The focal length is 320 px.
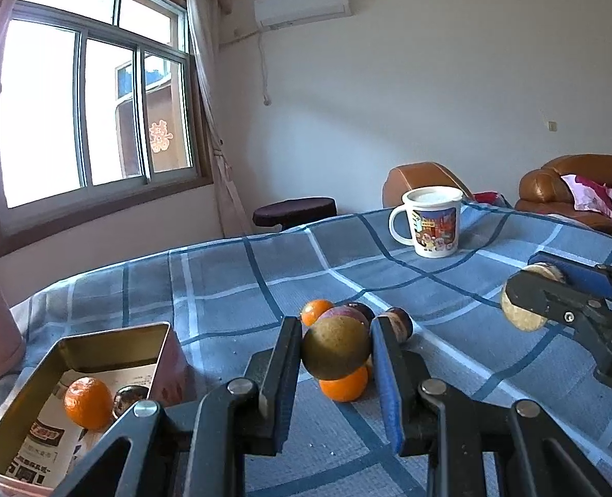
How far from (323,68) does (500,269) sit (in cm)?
249.4

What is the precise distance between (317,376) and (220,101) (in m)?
2.70

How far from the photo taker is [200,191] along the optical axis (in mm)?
2294

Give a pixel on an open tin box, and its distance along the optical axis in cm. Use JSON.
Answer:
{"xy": [113, 347], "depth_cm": 27.6}

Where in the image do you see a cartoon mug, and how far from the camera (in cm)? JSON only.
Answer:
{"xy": [433, 221], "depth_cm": 44.9}

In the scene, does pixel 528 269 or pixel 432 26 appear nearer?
pixel 528 269

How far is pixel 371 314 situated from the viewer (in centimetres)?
28.7

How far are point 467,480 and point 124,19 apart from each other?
7.879ft

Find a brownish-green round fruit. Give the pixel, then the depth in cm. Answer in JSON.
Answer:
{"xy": [335, 349], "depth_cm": 10.7}

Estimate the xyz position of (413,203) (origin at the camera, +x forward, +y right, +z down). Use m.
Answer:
(0.456, 0.161, -0.067)

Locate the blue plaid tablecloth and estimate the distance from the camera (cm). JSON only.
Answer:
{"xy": [237, 281], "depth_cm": 45.3}

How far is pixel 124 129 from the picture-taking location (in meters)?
1.60

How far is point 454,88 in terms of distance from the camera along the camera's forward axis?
2165 mm

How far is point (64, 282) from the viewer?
425 mm

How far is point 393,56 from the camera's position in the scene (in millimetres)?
2192

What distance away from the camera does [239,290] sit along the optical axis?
0.44 metres

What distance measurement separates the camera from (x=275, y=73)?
2423 millimetres

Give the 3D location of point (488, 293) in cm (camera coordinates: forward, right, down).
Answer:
(33.0, 21.6, 5.4)

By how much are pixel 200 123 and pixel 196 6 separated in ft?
3.27

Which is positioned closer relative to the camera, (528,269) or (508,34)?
(528,269)

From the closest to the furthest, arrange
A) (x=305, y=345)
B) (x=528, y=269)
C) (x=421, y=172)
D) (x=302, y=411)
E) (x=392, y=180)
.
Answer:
(x=305, y=345)
(x=528, y=269)
(x=302, y=411)
(x=421, y=172)
(x=392, y=180)

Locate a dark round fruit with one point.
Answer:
(130, 400)

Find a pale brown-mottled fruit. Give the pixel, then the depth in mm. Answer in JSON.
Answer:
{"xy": [524, 319], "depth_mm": 135}
